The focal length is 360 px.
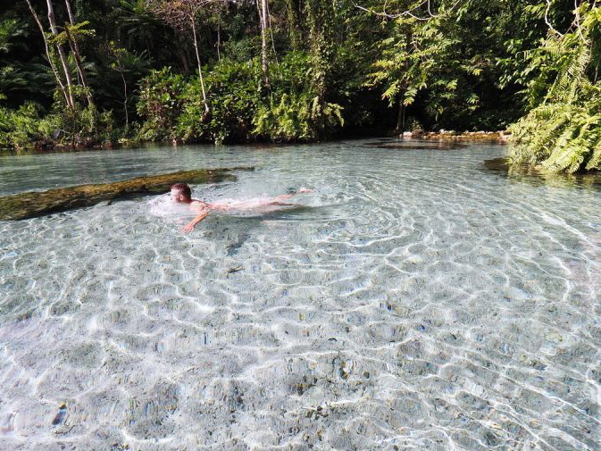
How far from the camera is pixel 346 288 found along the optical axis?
3.10m

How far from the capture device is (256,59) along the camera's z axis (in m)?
18.0

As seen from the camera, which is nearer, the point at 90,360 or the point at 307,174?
the point at 90,360

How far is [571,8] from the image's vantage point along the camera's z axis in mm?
13315

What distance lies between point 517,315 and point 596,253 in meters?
1.75

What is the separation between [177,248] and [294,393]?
252 centimetres

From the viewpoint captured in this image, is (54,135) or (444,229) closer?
(444,229)

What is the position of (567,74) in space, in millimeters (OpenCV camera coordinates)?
(5806, -3267, 8090)

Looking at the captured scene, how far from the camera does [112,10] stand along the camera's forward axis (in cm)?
2490

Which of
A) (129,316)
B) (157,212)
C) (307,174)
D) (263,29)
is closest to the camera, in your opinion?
(129,316)

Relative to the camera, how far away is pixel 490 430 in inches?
67.5

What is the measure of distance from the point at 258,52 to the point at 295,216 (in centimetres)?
2048

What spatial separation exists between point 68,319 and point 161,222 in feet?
7.67

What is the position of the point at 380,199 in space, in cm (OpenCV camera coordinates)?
(131, -41, 591)

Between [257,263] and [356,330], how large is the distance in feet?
4.54

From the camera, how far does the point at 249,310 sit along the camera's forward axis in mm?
2788

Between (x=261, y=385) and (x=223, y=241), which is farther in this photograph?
(x=223, y=241)

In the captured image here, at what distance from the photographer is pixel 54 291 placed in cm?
309

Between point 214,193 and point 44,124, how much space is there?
15.7 metres

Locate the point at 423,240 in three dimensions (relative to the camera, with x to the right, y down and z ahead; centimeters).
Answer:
(139, 18, 408)

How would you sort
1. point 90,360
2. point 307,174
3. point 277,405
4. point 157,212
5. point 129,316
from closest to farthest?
point 277,405
point 90,360
point 129,316
point 157,212
point 307,174

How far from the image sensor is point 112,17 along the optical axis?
24.2 meters

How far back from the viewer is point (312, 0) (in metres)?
16.9
